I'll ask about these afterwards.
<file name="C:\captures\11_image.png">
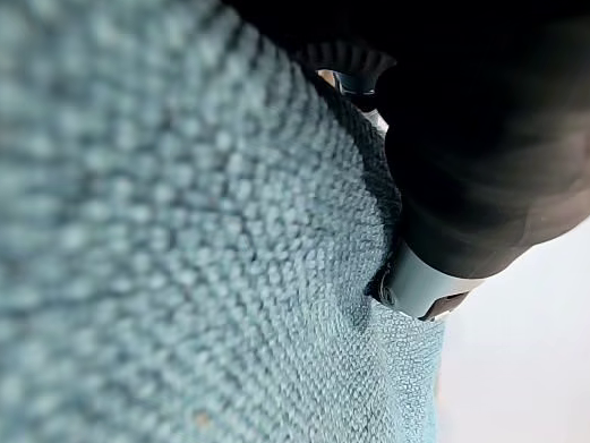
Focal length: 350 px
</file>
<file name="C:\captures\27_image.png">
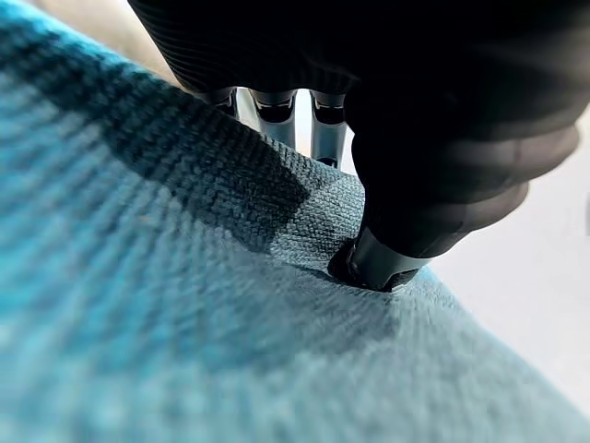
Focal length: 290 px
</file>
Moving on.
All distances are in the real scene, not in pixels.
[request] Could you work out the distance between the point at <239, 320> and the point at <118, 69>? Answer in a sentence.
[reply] The distance from the point at <239, 320> to the point at <118, 69> is 7.0 cm.
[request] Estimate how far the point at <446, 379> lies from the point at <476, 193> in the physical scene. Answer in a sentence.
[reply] The distance separating the point at <476, 193> and the point at <446, 379> is roughly 4.8 cm.
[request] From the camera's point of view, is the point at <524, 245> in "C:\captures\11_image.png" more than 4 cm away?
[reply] yes
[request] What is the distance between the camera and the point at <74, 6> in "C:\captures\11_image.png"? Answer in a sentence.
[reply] The point at <74, 6> in "C:\captures\11_image.png" appears at a camera distance of 4.3 cm.
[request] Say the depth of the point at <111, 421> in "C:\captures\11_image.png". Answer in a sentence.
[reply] The point at <111, 421> in "C:\captures\11_image.png" is at a depth of 4.5 cm.
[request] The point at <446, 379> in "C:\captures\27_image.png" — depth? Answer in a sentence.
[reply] The distance from the camera to the point at <446, 379> in "C:\captures\27_image.png" is 7.5 cm.
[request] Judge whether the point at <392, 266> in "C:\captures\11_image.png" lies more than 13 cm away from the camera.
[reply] no
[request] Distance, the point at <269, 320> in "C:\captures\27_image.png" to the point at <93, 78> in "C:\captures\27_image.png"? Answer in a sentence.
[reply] Taking depth into account, the point at <269, 320> in "C:\captures\27_image.png" and the point at <93, 78> in "C:\captures\27_image.png" are 7.0 cm apart.
